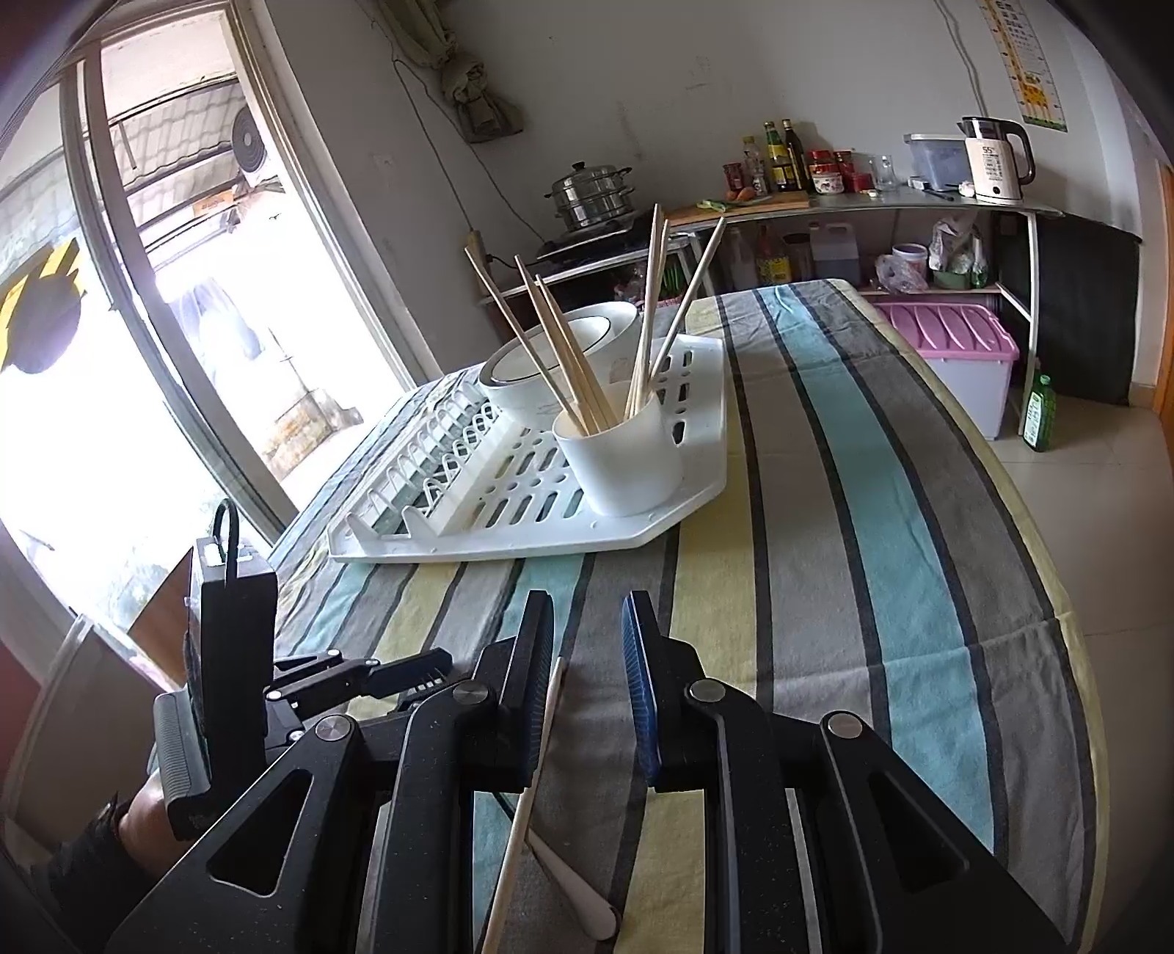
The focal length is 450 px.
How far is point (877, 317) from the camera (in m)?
0.38
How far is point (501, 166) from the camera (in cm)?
144.8
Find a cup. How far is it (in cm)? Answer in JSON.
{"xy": [629, 468], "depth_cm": 25.8}
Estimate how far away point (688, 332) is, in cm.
49.3
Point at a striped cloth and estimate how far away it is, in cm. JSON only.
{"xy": [870, 568], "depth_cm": 19.5}
